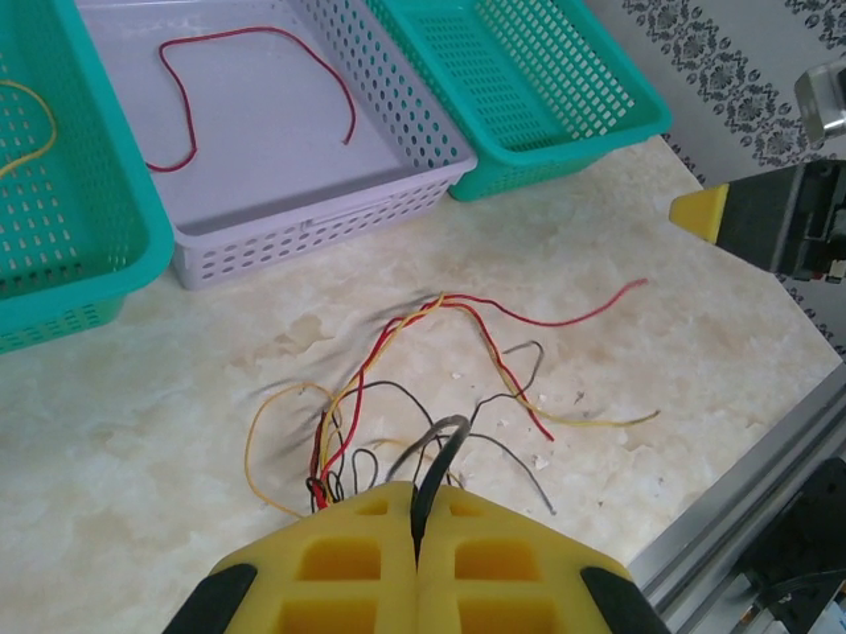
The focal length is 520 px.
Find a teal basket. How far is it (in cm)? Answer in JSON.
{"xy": [86, 237], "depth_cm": 37.2}
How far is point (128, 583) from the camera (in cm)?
29.5
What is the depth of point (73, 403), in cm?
32.7
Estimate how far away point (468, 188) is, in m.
0.494
